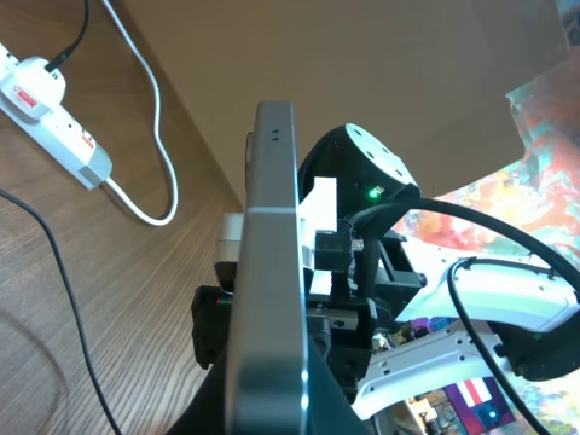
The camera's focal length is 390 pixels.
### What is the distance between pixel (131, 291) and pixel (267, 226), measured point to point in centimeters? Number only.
43

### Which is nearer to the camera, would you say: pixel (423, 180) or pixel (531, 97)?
pixel (423, 180)

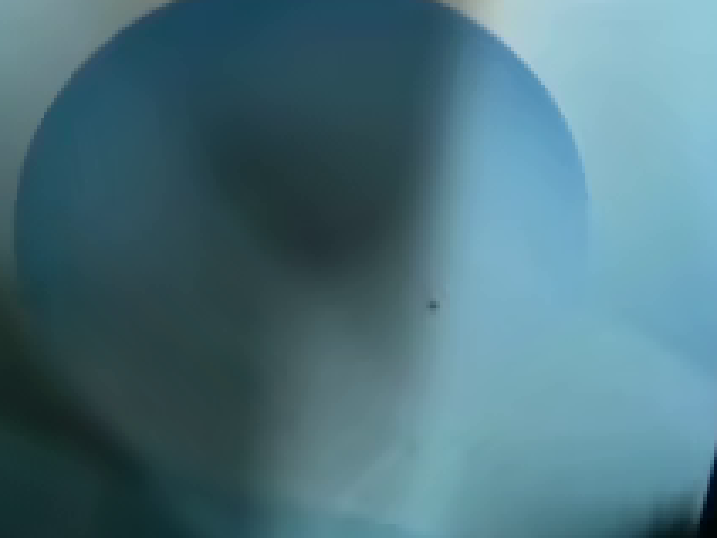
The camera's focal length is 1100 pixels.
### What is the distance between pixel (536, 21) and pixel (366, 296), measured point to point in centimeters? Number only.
2

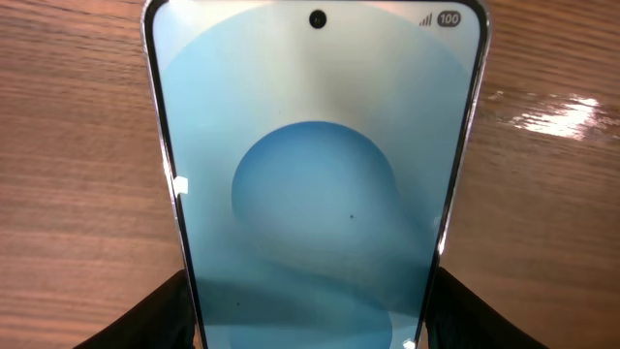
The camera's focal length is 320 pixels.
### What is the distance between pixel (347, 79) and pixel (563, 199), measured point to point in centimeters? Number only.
14

